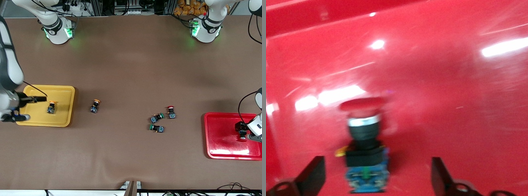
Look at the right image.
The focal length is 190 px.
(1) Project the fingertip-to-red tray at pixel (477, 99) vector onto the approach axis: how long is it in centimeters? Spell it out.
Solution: Two centimetres.
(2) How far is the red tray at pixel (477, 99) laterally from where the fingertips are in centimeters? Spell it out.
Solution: Right: nine centimetres.
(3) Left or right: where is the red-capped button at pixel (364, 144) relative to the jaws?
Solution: Left.
